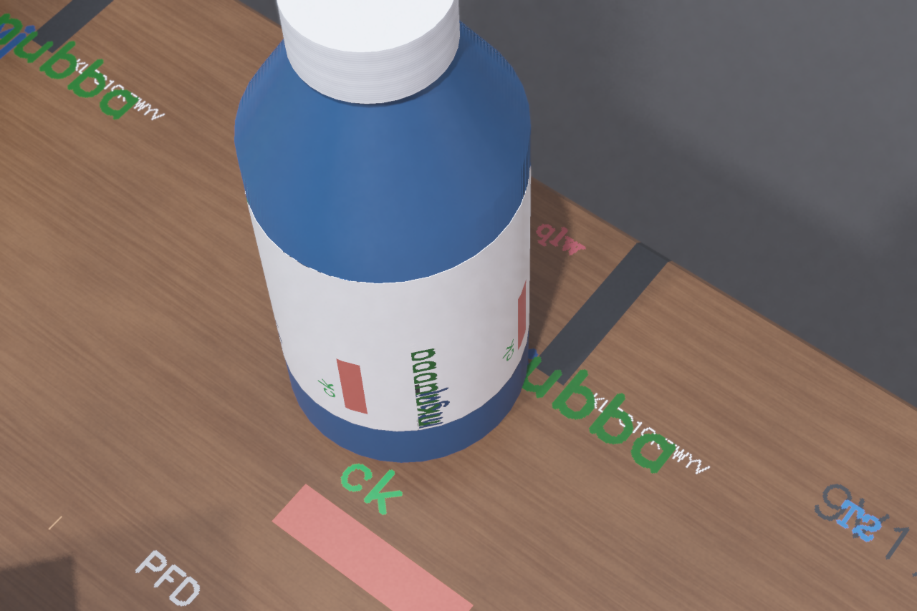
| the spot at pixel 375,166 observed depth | 28.3 cm. |
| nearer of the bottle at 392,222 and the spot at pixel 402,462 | The bottle at 392,222. |
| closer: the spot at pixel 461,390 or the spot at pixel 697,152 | The spot at pixel 461,390. |
